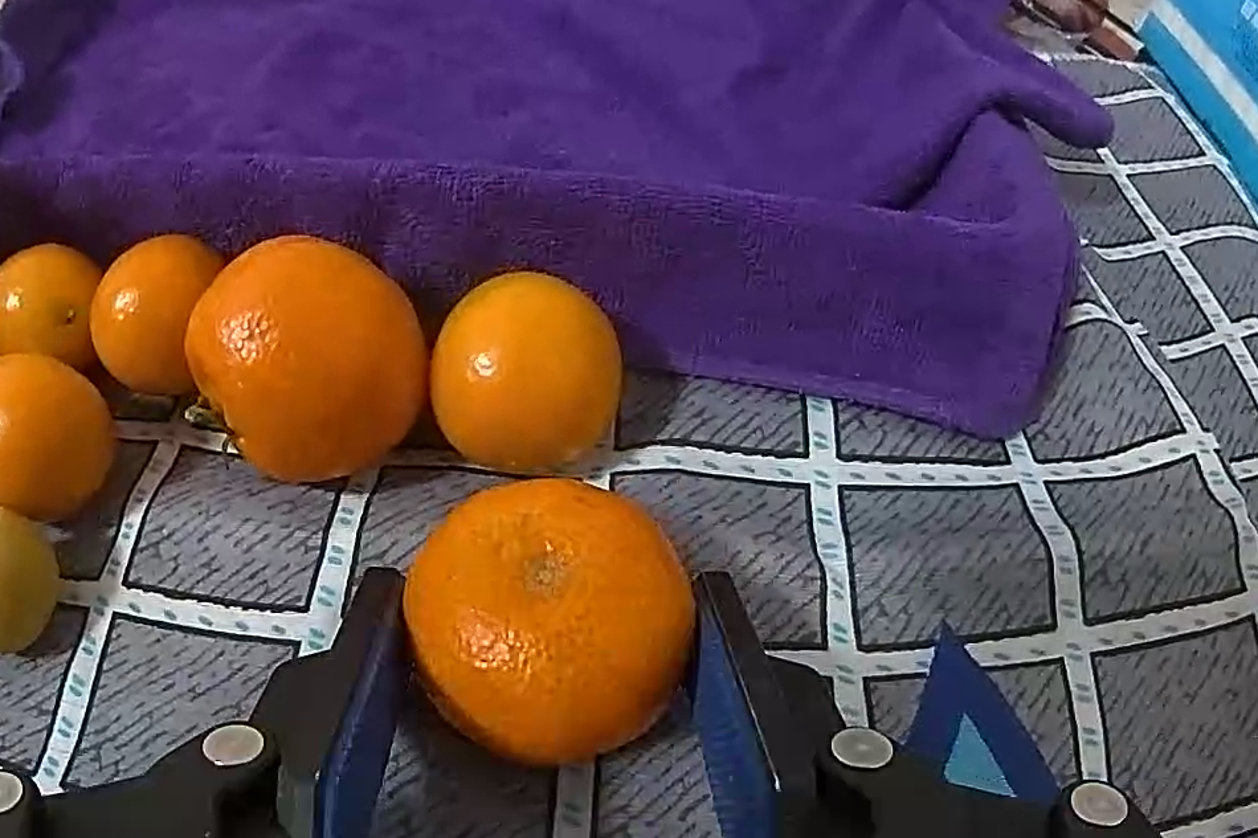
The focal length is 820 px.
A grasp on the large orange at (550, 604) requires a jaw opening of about 3.7 centimetres.
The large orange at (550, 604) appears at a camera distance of 9.6 centimetres.
